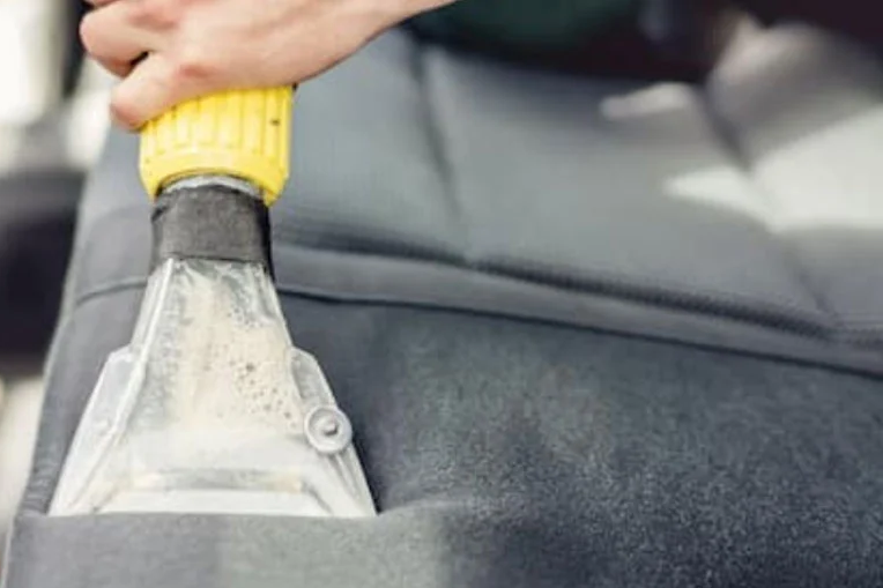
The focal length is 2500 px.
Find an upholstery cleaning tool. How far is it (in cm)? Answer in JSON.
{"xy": [213, 345], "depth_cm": 81.9}
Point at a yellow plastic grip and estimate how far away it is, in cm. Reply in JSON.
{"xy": [222, 141], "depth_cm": 82.4}
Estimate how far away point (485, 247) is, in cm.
96.5
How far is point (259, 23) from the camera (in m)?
0.829
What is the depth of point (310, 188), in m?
0.972
